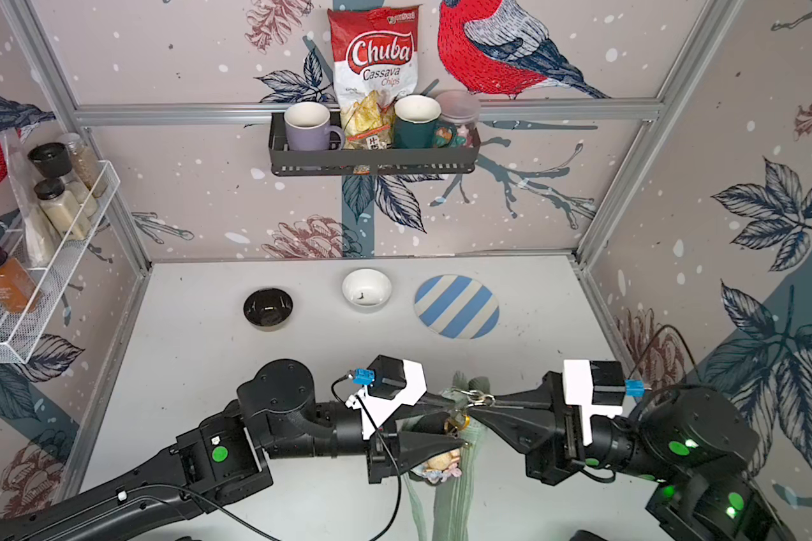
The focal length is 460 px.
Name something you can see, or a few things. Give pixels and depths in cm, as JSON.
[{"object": "purple mug", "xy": [308, 128], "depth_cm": 82.1}, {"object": "white wire rack", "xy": [23, 310], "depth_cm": 66.3}, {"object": "clear plastic bag", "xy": [41, 245], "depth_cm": 71.7}, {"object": "black glazed bowl", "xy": [268, 309], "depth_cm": 108.3}, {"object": "white ceramic bowl", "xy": [367, 290], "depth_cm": 113.7}, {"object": "pink lidded candy jar", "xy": [460, 106], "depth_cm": 86.2}]
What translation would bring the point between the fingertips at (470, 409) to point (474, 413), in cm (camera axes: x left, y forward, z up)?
-0.3, -0.3, -0.4
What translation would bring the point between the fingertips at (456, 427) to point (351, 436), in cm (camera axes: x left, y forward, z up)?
11.5, -3.3, 0.0
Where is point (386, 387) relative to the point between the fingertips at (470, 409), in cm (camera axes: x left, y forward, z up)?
9.6, -7.4, 3.7
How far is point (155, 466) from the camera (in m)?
0.452
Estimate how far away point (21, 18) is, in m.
0.792
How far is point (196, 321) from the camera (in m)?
1.102
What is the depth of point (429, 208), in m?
1.202
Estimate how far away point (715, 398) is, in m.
0.414
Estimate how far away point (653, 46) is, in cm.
87.8
